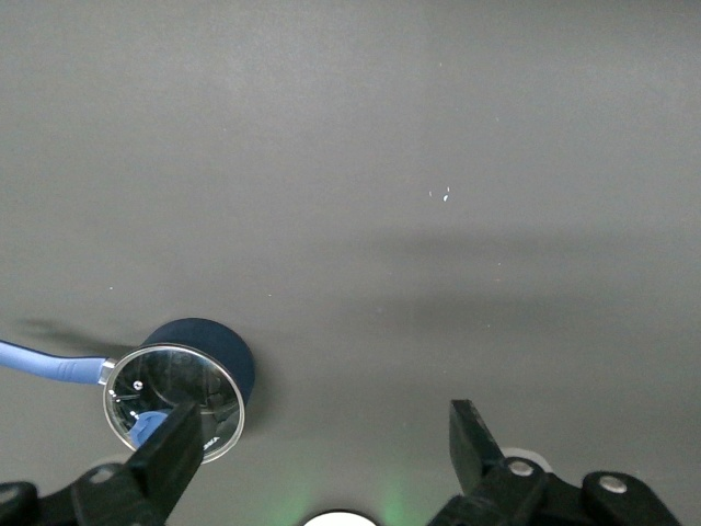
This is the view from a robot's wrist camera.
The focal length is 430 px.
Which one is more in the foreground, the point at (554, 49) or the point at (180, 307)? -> The point at (554, 49)
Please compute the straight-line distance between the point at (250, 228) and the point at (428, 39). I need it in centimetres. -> Around 29.7 cm
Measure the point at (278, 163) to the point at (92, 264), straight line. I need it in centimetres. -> Around 27.9 cm
